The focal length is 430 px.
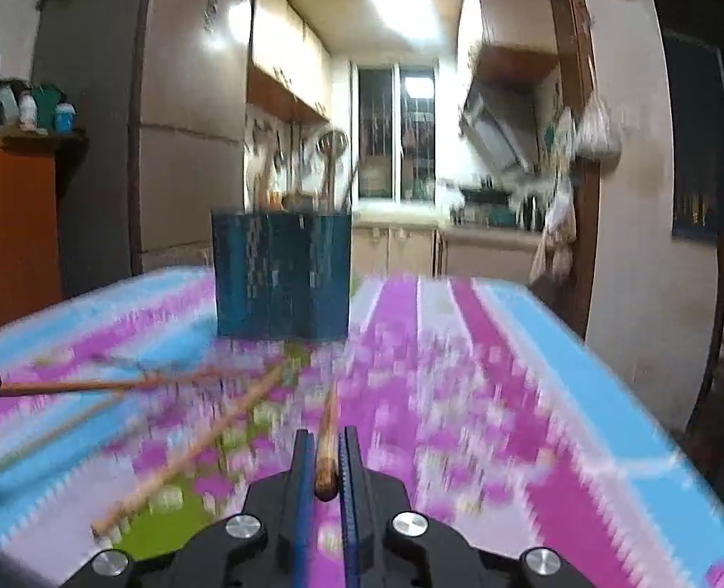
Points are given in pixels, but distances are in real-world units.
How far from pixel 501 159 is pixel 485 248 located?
119.4 cm

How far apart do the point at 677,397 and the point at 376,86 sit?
132.62 inches

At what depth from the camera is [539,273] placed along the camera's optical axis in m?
1.614

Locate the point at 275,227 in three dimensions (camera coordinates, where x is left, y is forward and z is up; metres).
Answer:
(0.083, 0.404, 0.065)

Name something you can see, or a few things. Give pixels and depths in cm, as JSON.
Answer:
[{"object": "dark blue slotted utensil holder", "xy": [283, 275], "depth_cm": 41.5}]

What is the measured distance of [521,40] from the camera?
1570mm

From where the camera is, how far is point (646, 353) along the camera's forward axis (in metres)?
1.457

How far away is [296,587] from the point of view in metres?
0.060

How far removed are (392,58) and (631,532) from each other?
13.124 ft

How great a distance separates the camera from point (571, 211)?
148.0 centimetres

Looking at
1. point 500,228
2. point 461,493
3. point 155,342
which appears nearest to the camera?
point 461,493

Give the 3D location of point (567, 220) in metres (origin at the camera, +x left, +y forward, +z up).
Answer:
(-0.781, 1.484, 0.293)

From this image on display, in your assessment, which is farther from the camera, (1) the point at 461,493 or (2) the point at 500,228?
(2) the point at 500,228

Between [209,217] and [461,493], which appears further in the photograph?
[209,217]

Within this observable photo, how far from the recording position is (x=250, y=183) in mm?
2915

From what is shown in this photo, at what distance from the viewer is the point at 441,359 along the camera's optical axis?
0.401 m

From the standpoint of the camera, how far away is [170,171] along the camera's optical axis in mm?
1078

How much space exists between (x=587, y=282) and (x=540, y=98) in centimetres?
119.5
